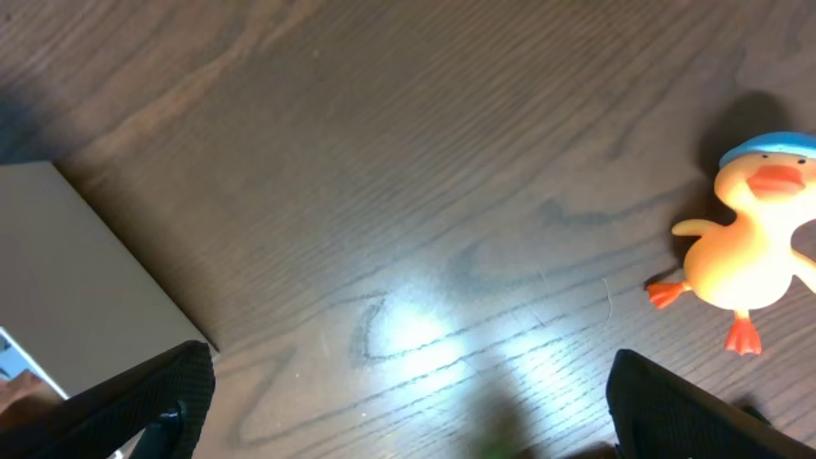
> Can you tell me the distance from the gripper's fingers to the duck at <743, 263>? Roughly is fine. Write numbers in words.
twenty-three centimetres
